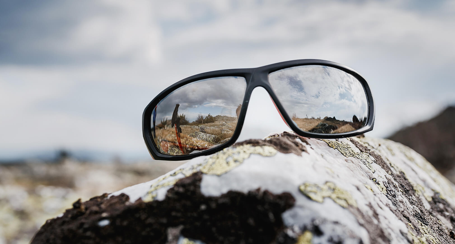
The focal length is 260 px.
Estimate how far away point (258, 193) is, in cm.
9.2
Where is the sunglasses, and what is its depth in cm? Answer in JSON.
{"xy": [228, 101], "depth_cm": 15.9}
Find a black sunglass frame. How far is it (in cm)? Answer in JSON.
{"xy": [253, 83], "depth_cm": 15.1}
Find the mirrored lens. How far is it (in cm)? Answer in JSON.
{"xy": [321, 99], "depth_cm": 15.6}
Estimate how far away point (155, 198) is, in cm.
9.7
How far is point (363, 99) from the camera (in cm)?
16.6
